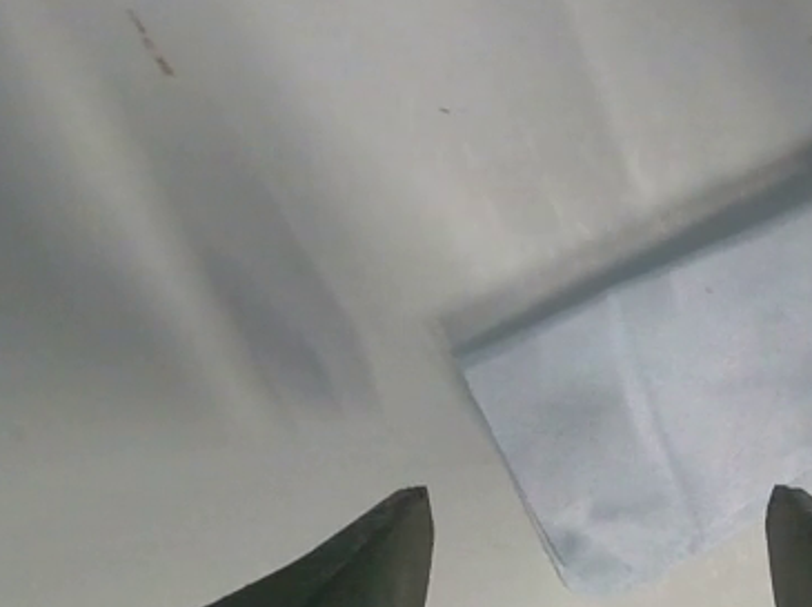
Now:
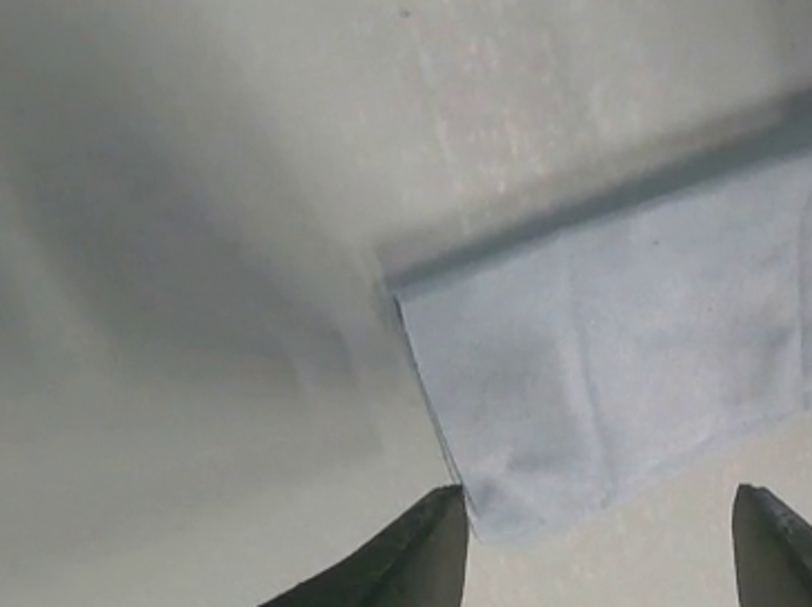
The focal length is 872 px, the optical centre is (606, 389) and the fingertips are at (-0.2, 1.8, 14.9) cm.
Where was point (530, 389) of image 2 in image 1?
[602, 441]
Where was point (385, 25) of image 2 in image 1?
[427, 124]
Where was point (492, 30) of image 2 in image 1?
[527, 114]
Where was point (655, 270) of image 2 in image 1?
[714, 316]
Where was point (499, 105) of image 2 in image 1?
[541, 181]
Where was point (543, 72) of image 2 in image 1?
[580, 145]
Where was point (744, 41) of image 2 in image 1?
[776, 90]
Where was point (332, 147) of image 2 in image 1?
[390, 237]
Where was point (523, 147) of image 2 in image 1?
[569, 215]
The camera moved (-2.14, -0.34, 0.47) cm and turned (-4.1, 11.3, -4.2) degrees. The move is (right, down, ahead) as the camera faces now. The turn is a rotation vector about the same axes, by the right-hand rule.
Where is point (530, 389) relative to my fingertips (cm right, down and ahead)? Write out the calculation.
Same point in image 1: (602, 441)
Lens distortion: small
With the camera's turn undone = (602, 441) rotated by (4.1, -11.3, 4.2) degrees = (426, 372)
Parallax in x = 426 − 530 = -104 px
Pixels from centre = 426 − 606 = -180 px
Depth = (focal length × move right − pixels from centre × move ahead) ÷ parallax = (872 × (-2.14) − (-180) × 0.47) ÷ (-104) = (-1866.08 − (-84.6)) ÷ (-104) = -1781.48 ÷ (-104) = 17.1 cm
Right of the camera = (x − centre x) × depth ÷ focal length = (530 − 606) × 17.1 ÷ 872 = -1.5 cm
Down from the camera = (y − centre y) × depth ÷ focal length = (389 − 389) × 17.1 ÷ 872 = 0.0 cm
From the fingertips = (right, down, depth) − fingertips = (-1.5, 0.0, 17.1) − (-0.2, 1.8, 14.9) = (-1.3, -1.8, 2.2) cm
Between the fingers? no
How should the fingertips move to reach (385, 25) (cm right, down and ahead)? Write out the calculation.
Same point in image 1: (427, 124)
Lens distortion: small
With the camera's turn undone = (427, 124) rotated by (4.1, -11.3, 4.2) degrees = (255, 15)
Parallax in x = 255 − 385 = -130 px
Pixels from centre = 255 − 606 = -351 px
Depth = (focal length × move right − pixels from centre × move ahead) ÷ parallax = (872 × (-2.14) − (-351) × 0.47) ÷ (-130) = (-1866.08 − (-164.97)) ÷ (-130) = -1701.11 ÷ (-130) = 13.1 cm
Right of the camera = (x − centre x) × depth ÷ focal length = (385 − 606) × 13.1 ÷ 872 = -3.3 cm
Down from the camera = (y − centre y) × depth ÷ focal length = (25 − 389) × 13.1 ÷ 872 = -5.5 cm
From the fingertips = (right, down, depth) − fingertips = (-3.3, -5.5, 13.1) − (-0.2, 1.8, 14.9) = (-3.1, -7.3, -1.8) cm
Between the fingers? no
